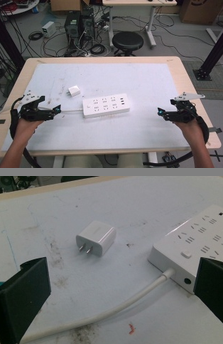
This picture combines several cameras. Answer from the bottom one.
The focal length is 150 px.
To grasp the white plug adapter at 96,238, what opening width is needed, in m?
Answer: 0.053 meters.
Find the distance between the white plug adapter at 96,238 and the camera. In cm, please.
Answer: 22.8 centimeters.
